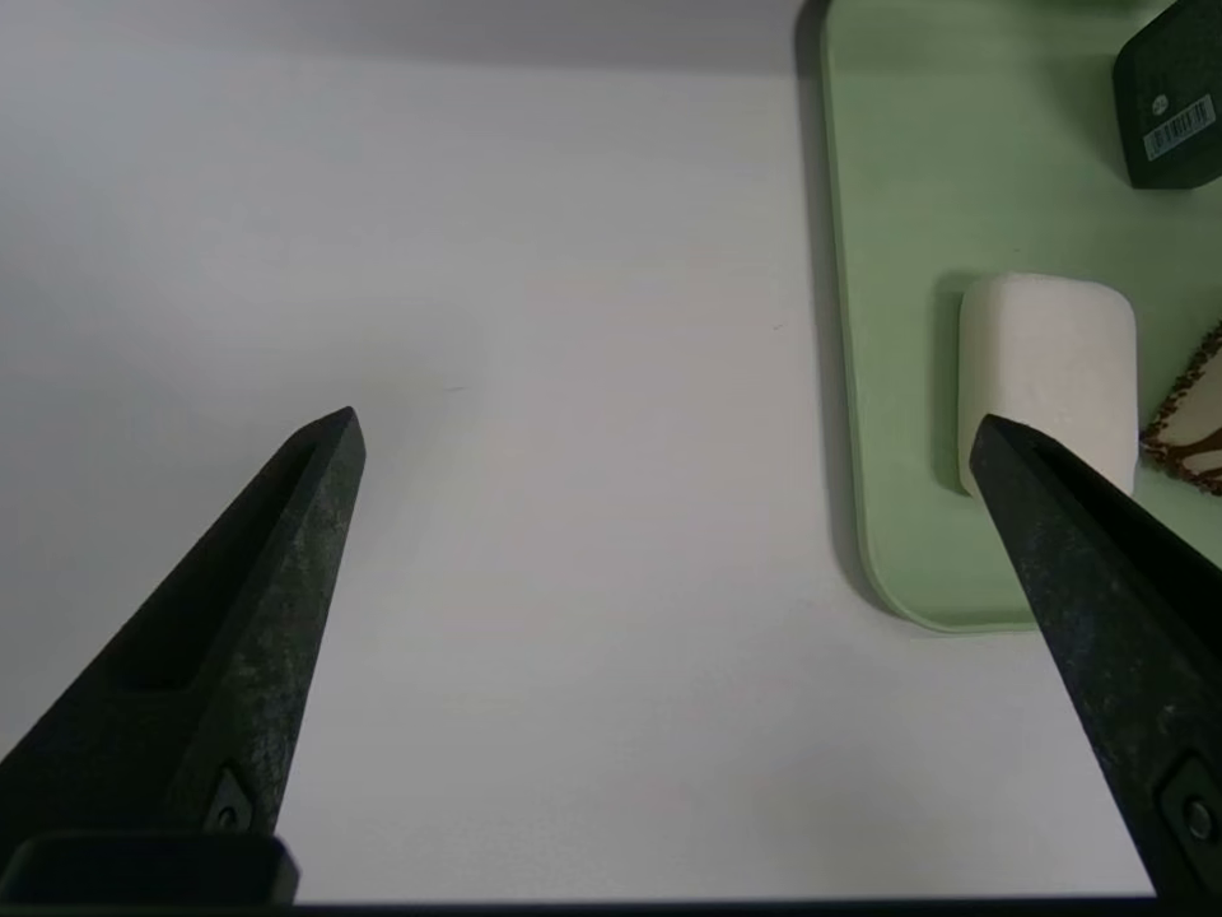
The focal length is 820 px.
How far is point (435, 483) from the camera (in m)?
0.29
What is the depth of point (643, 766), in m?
0.28
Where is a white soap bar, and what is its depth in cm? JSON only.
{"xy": [1049, 329], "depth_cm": 29.9}
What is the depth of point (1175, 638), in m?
0.08
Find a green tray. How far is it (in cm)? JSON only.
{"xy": [982, 189], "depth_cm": 33.6}
